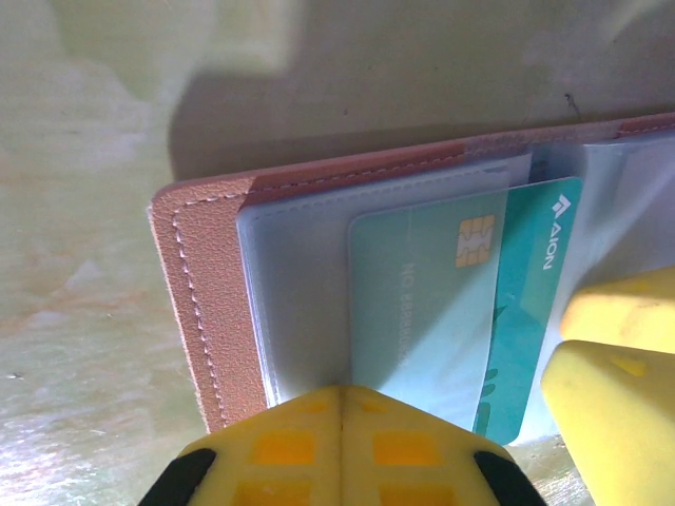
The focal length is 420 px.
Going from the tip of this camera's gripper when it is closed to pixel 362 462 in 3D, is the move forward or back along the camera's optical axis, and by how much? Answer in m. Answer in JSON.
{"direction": "back", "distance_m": 0.034}

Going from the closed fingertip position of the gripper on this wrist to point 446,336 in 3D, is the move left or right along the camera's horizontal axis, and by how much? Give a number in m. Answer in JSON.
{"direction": "right", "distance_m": 0.024}

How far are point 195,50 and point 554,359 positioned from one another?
0.299 feet

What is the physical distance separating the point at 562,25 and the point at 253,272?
7.8 cm

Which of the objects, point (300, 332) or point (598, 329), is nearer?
point (300, 332)

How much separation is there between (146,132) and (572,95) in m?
0.09

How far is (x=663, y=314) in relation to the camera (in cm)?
9.4

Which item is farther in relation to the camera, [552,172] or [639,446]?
[552,172]

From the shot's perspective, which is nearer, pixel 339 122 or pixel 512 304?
pixel 339 122

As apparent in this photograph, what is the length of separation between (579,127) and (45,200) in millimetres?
106

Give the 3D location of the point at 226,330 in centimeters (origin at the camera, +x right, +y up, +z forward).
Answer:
(-2.2, -1.5, 8.0)

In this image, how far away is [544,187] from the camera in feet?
0.29

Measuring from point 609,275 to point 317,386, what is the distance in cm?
8.3

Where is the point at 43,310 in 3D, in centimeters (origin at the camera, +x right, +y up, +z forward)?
(-5.0, -1.0, 6.9)

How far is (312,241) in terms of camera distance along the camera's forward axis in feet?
0.24

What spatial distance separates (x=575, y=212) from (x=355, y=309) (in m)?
0.06

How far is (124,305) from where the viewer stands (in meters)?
0.07

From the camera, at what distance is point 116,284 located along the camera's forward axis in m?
0.07

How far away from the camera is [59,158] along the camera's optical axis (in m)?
0.06

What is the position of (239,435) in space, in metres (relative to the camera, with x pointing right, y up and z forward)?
(-0.016, -0.031, 0.069)

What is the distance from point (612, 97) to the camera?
9.6cm

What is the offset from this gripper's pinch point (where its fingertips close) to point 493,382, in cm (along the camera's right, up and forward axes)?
(4.1, -0.5, 1.6)

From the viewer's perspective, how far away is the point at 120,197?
2.61 inches

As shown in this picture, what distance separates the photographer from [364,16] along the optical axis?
6.8 cm

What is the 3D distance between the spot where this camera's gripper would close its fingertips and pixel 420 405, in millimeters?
23
